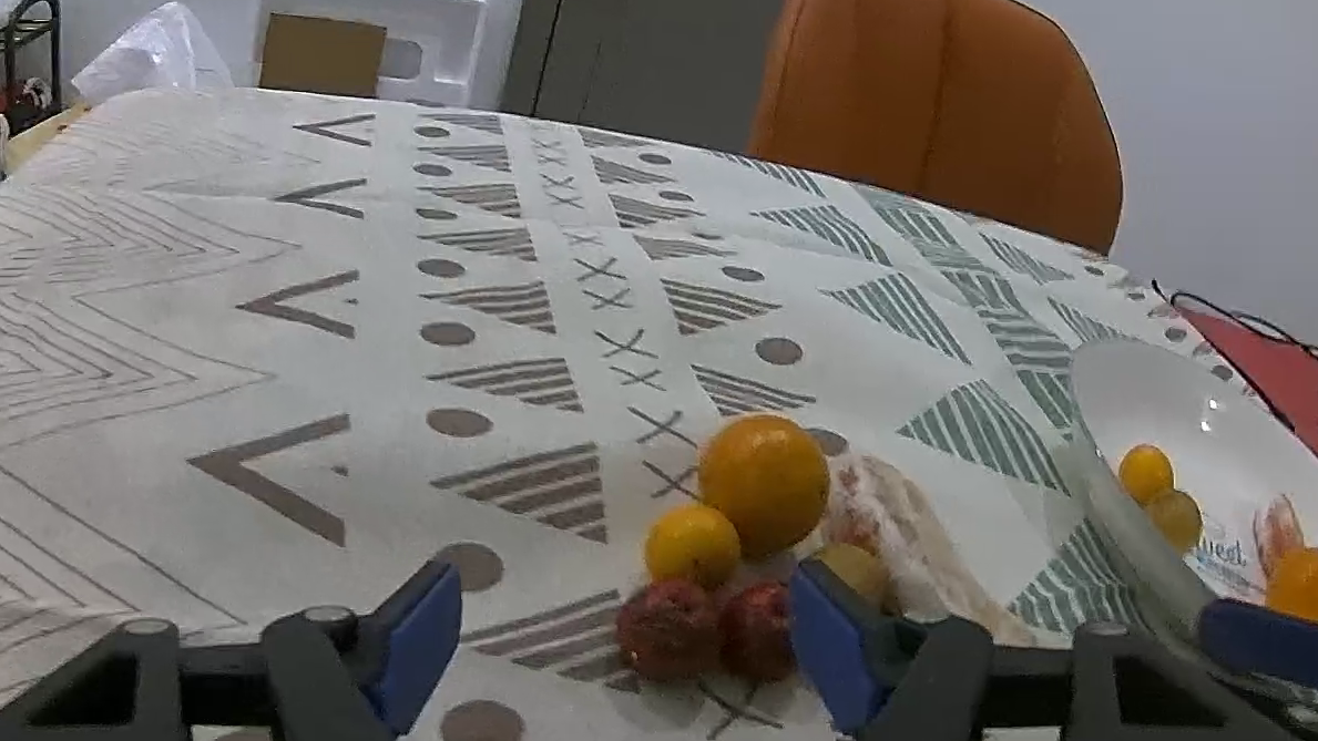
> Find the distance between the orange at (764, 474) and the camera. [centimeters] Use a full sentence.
The orange at (764, 474) has a depth from the camera of 21.8 centimeters.
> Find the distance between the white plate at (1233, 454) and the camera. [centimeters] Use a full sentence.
The white plate at (1233, 454) has a depth from the camera of 33.6 centimeters.
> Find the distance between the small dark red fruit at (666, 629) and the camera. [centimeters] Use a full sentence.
The small dark red fruit at (666, 629) has a depth from the camera of 18.5 centimeters.
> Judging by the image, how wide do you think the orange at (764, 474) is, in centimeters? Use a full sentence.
The estimated width of the orange at (764, 474) is 3.2 centimeters.
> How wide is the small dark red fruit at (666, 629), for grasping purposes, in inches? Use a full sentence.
For the small dark red fruit at (666, 629), the width is 0.9 inches.
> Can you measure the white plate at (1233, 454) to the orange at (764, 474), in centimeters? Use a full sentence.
The distance of the white plate at (1233, 454) from the orange at (764, 474) is about 29.5 centimeters.
